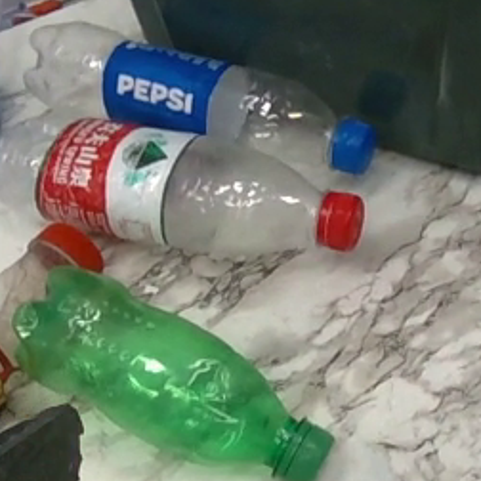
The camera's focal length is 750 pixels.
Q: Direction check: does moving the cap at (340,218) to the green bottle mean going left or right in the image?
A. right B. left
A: B
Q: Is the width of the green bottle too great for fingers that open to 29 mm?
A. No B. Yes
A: B
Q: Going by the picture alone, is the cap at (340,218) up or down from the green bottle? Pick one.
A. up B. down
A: A
